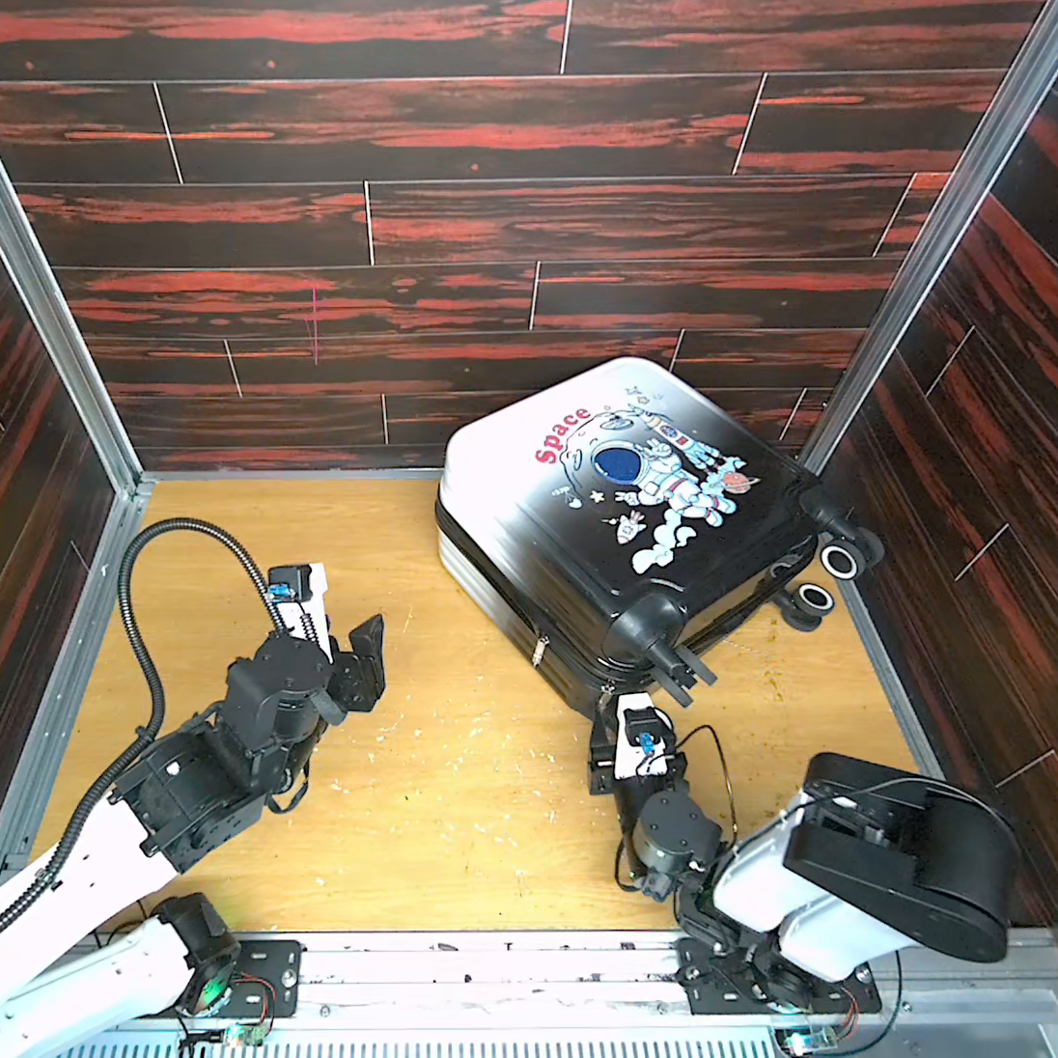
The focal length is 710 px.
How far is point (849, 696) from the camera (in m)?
0.975
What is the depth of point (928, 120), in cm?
81.6
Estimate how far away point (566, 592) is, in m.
0.817
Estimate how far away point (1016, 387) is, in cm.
80.8
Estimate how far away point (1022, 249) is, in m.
0.805
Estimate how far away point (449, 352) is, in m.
1.077
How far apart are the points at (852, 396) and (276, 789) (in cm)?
104.2
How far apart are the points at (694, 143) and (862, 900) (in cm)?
80.8
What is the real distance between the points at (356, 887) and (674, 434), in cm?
69.8
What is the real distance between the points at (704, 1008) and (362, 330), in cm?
92.8
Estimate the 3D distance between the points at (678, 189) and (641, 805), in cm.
72.7
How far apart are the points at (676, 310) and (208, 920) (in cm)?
96.6
